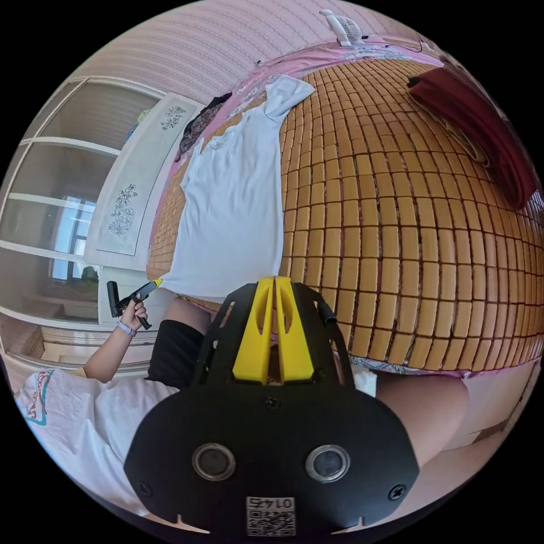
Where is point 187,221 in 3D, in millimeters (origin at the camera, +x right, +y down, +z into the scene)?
(-270, -183, 462)

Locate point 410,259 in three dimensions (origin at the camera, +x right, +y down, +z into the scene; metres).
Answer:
(0.142, -0.018, 0.123)

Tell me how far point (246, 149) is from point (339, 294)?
401 millimetres

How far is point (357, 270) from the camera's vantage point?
157mm

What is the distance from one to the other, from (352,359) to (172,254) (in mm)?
621

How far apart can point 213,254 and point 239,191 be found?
0.15 metres

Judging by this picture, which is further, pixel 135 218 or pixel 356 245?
pixel 135 218

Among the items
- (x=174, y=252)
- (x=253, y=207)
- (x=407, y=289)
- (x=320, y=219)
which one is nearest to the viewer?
(x=407, y=289)

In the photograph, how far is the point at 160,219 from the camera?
2.672 feet

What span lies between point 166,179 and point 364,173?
1.38m

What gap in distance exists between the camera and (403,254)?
128mm

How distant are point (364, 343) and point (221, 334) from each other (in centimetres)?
15.0

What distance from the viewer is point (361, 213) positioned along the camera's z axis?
0.16 metres

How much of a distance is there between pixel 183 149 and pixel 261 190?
1134 millimetres

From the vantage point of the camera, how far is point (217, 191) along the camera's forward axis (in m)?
0.36

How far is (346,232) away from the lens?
0.551 feet

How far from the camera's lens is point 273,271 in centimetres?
22.1

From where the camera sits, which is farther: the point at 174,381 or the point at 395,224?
the point at 174,381

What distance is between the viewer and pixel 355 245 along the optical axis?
161mm

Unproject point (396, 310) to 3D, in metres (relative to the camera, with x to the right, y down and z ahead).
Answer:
(0.127, 0.033, 0.127)

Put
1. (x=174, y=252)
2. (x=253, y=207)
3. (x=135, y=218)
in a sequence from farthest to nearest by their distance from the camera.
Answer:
(x=135, y=218)
(x=174, y=252)
(x=253, y=207)

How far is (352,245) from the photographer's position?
16.3cm

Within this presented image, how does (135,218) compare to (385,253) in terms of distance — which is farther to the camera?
(135,218)
